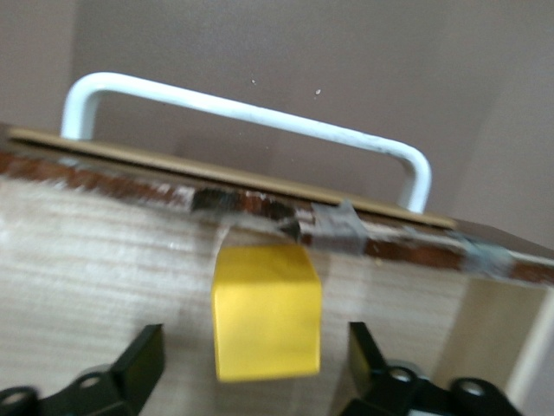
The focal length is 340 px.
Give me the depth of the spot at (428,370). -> 21.9 centimeters
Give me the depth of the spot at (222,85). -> 27.0 centimeters
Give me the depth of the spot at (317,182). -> 30.2 centimeters
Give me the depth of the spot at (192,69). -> 26.4 centimeters
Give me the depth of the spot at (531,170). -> 31.6 centimeters
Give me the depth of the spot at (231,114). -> 14.5 centimeters
